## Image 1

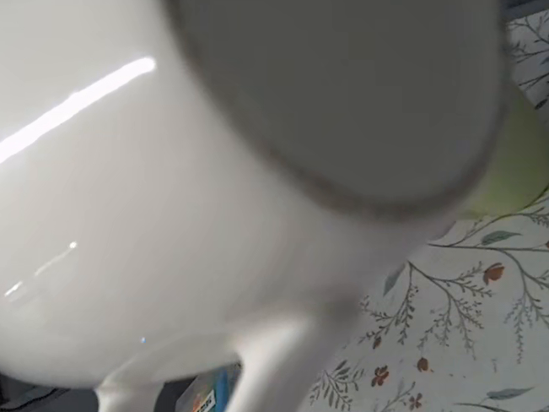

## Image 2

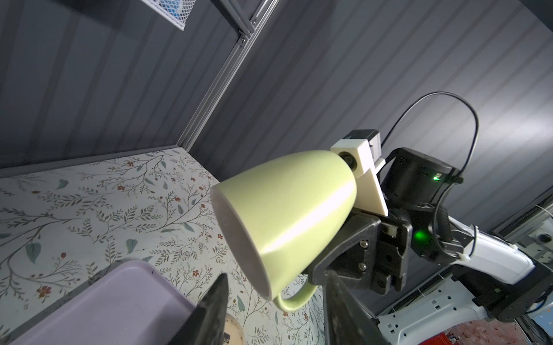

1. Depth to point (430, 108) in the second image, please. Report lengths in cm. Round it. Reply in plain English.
Point (430, 108) in the second image is at a depth of 59 cm.
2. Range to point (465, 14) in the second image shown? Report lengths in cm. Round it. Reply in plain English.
The depth of point (465, 14) in the second image shown is 53 cm.
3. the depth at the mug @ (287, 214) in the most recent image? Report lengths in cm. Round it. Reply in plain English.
The camera's distance to the mug @ (287, 214) in the most recent image comes out to 11 cm.
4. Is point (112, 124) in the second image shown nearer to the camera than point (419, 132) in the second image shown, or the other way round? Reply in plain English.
Between point (419, 132) in the second image shown and point (112, 124) in the second image shown, the one that comes first in depth is point (112, 124) in the second image shown.
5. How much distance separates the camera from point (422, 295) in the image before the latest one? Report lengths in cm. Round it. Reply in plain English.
The range from the camera to point (422, 295) in the image before the latest one is 45 cm.
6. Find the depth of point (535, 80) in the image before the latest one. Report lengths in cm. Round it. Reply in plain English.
Point (535, 80) in the image before the latest one appears at a camera distance of 50 cm.
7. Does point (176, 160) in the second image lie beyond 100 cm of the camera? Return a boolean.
False
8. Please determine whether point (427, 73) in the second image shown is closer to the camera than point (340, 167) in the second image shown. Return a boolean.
False
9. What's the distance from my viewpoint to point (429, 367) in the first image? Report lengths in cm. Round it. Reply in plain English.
From the lens, point (429, 367) in the first image is about 40 cm away.
